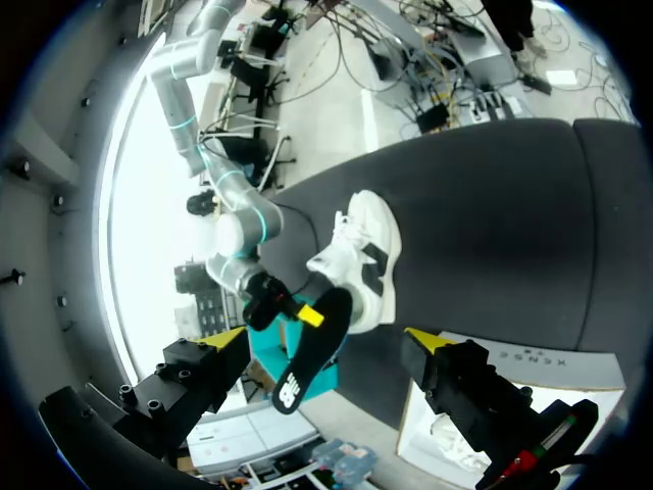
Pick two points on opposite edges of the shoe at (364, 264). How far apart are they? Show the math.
True span ≈ 23.4 cm
Endpoints: (335, 217), (395, 312)
Span in the image = √((395 - 335)² + (312 - 217)²) = 112 px
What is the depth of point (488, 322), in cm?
26.9
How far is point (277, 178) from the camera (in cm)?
264.9
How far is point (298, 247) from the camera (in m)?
0.74
